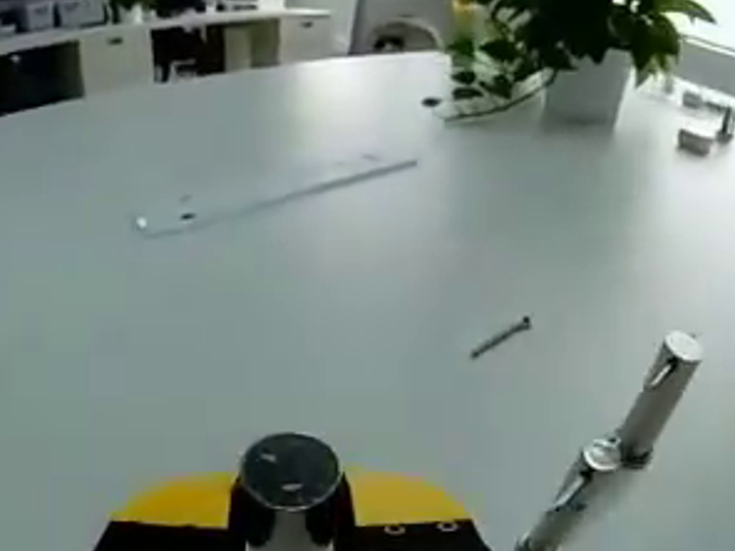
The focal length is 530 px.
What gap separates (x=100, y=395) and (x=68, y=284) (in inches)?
4.85

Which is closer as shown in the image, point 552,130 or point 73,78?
point 552,130

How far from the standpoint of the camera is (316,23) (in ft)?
10.052

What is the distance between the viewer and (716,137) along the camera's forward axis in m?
0.833

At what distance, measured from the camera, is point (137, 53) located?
244.6cm

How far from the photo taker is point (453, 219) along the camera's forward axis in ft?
1.476

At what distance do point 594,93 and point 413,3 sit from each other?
4.795ft

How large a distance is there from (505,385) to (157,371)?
0.189m

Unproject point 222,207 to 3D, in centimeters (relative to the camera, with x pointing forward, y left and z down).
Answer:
(44.4, 12.6, -6.0)

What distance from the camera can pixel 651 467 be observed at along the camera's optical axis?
0.743 ft

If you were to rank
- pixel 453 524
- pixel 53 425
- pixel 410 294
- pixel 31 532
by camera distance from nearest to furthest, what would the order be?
pixel 453 524 → pixel 31 532 → pixel 53 425 → pixel 410 294

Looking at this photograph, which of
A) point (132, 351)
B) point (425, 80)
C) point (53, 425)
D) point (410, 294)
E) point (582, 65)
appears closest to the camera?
point (53, 425)

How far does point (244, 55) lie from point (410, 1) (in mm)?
1760

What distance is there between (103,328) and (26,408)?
7.6cm

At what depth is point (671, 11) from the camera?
63.1cm

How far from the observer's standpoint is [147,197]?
45.6 cm

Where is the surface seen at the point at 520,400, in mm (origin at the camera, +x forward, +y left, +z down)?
(268, -83, 67)

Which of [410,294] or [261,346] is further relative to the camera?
[410,294]

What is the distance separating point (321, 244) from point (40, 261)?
0.220 meters

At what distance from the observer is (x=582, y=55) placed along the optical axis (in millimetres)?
688

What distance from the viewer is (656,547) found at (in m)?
0.187

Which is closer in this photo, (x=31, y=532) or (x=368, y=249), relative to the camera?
(x=31, y=532)

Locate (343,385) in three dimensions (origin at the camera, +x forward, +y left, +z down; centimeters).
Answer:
(27.0, 1.1, 5.7)
